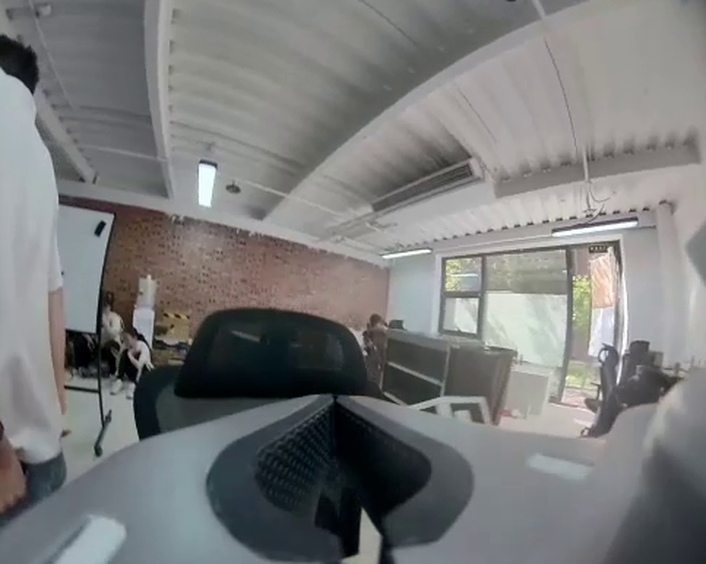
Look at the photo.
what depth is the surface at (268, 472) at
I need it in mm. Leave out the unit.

57

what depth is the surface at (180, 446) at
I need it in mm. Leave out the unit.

48

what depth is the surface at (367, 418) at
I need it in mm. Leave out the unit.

83

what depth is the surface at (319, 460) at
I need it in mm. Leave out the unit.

86

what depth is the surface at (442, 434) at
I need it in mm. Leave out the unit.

68

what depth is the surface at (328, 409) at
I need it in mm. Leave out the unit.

93

